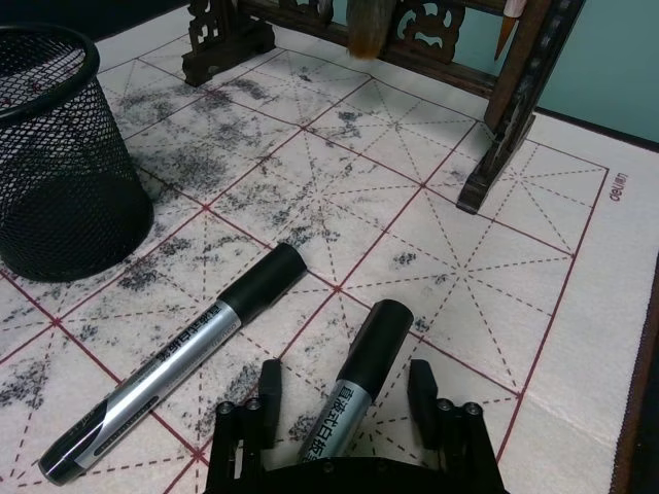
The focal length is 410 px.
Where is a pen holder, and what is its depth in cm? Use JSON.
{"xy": [57, 176], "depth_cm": 17.6}
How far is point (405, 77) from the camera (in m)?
0.361
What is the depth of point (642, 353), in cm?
19.6
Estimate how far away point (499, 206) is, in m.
0.261
